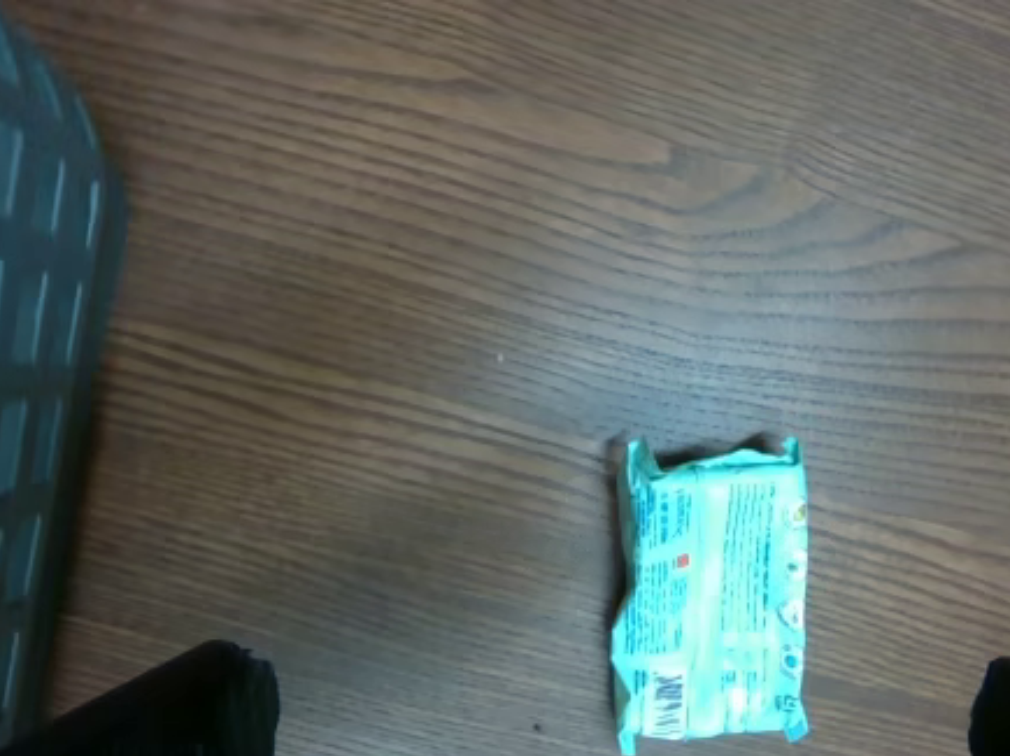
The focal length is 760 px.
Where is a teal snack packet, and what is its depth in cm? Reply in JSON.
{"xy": [708, 631], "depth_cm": 28.7}
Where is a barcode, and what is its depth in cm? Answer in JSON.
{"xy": [666, 699], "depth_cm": 29.0}
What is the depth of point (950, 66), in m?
0.318
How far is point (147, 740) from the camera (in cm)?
7.4
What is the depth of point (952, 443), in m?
0.323
